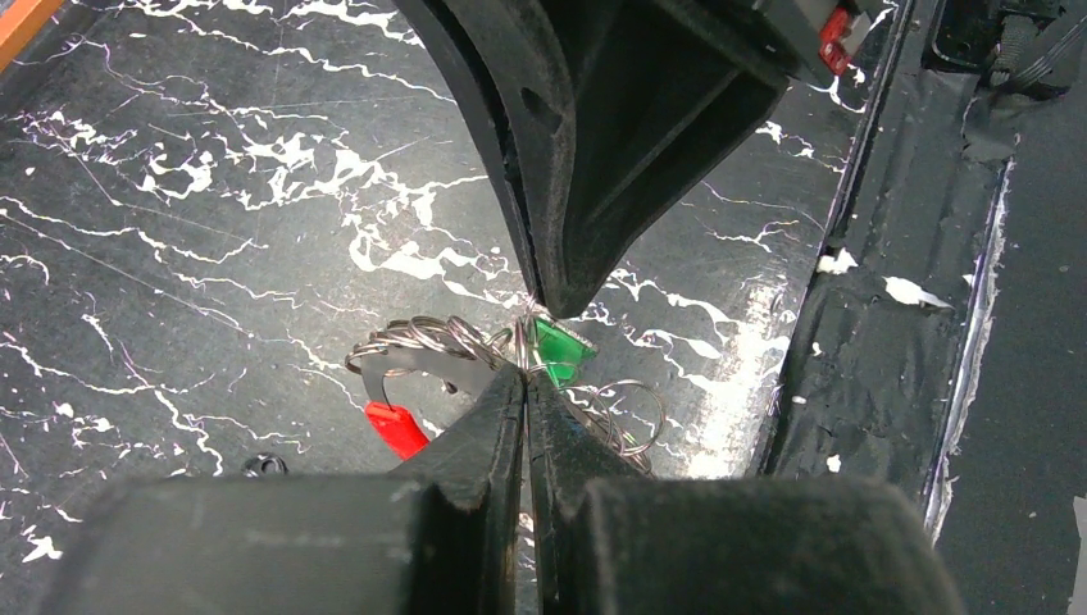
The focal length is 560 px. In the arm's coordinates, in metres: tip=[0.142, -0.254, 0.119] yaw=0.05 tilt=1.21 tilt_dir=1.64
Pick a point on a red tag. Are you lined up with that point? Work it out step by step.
Red tag: pixel (401, 434)
Where the gripper would land if it went straight down: (538, 428)
Gap right in the image ≈ -0.046 m
Gap up in the image ≈ -0.010 m
Image right, in the arm's axes = (cos(yaw), sin(yaw)) = (cos(0.05), sin(0.05)) = (0.999, 0.050)
Image up, in the arm's axes = (-sin(yaw), cos(yaw)) = (-0.050, 0.999)
Move = gap right × image right + gap up × image up = -0.046 × (0.999, 0.050) + (-0.010) × (-0.050, 0.999) = (-0.045, -0.012) m
New position = tip + move = (0.142, -0.254) + (-0.045, -0.012) = (0.097, -0.266) m
Length of the move = √((-0.045)² + (-0.012)²) = 0.047 m
Lined up (within 0.02 m)? 0.047 ≥ 0.02, so no
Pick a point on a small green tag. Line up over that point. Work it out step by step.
Small green tag: pixel (564, 349)
Where the gripper would land if it went straight down: (538, 428)
Gap right in the image ≈ 0.012 m
Gap up in the image ≈ 0.012 m
Image right, in the arm's axes = (cos(yaw), sin(yaw)) = (cos(0.05), sin(0.05)) = (0.999, 0.050)
Image up, in the arm's axes = (-sin(yaw), cos(yaw)) = (-0.050, 0.999)
Move = gap right × image right + gap up × image up = 0.012 × (0.999, 0.050) + 0.012 × (-0.050, 0.999) = (0.011, 0.013) m
New position = tip + move = (0.142, -0.254) + (0.011, 0.013) = (0.153, -0.241) m
Length of the move = √(0.011² + 0.013²) = 0.017 m
Lined up to begin with (within 0.02 m)? 0.017 < 0.02, so yes
